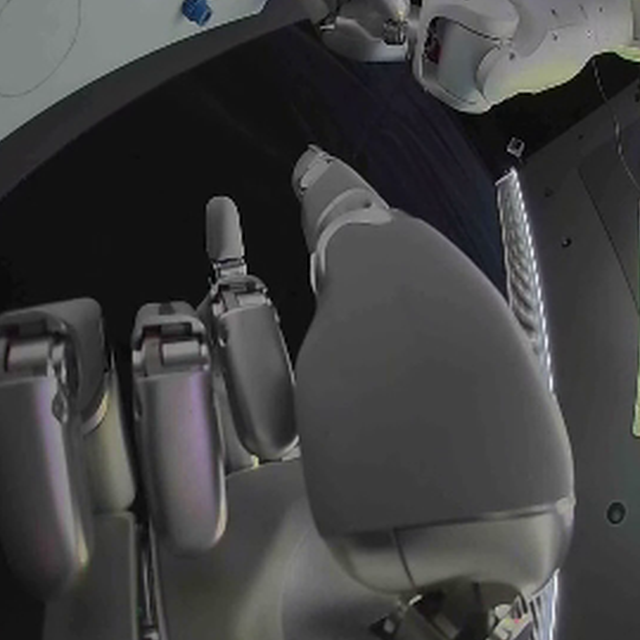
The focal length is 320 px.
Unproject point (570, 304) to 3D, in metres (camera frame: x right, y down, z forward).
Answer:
(1.475, -0.033, 1.557)

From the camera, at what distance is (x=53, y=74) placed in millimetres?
135

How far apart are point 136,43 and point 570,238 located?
2378 mm

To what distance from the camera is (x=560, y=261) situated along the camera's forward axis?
5.645ft

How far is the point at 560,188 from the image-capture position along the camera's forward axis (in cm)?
192.7

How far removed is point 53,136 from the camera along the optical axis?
0.637ft

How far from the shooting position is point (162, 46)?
22.1 centimetres

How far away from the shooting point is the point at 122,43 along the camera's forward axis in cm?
17.4

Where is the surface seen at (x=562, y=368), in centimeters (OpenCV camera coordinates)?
(131.8, 24.6, 145.5)

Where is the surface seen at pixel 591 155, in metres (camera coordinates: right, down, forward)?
(2.076, -0.929, 1.772)

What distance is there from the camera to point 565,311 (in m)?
1.573

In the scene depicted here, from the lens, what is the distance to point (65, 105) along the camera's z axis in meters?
0.183

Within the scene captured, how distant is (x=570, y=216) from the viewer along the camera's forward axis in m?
1.771

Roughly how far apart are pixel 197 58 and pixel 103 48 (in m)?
0.204
